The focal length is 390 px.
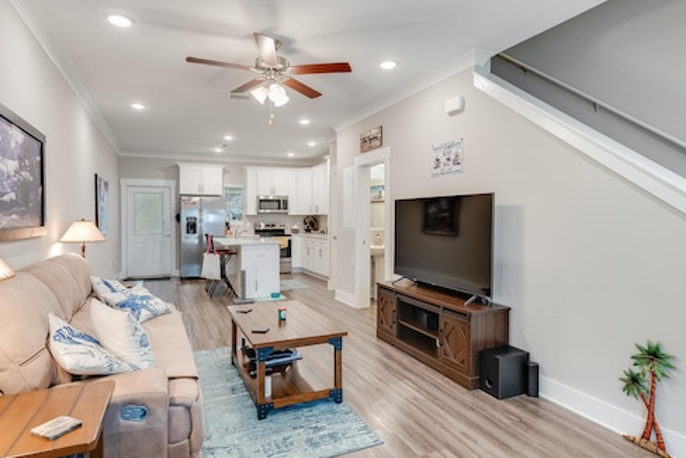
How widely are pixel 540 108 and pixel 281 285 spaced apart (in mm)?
5529

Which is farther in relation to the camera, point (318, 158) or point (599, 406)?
point (318, 158)

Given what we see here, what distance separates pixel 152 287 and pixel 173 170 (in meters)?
2.65

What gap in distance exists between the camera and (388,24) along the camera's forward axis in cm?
285

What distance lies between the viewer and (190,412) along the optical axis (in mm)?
1888

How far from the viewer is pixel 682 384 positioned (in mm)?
2233

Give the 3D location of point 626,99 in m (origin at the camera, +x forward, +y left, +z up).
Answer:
(3.29, -2.40, 1.11)

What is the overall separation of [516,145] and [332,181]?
384 cm

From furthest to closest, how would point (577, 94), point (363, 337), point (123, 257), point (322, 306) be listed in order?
point (123, 257), point (322, 306), point (363, 337), point (577, 94)

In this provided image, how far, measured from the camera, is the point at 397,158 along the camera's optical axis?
15.0ft

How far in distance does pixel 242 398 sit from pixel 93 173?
154 inches

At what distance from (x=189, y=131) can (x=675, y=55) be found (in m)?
6.12

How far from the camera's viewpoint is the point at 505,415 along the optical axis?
2.71 metres

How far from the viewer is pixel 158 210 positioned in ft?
27.3

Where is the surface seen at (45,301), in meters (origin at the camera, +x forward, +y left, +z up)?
(2.03, 1.56, -0.38)

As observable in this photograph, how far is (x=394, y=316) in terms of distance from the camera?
4041mm

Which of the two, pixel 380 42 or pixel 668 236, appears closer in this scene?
pixel 668 236

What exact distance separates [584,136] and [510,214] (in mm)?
811

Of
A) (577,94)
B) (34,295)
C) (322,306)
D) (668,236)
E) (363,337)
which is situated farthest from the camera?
(322,306)

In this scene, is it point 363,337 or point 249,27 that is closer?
point 249,27

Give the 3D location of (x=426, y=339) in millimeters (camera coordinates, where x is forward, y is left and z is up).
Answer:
(3851, -808, -1065)

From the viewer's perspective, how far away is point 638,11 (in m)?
3.15

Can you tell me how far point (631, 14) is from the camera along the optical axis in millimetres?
3188
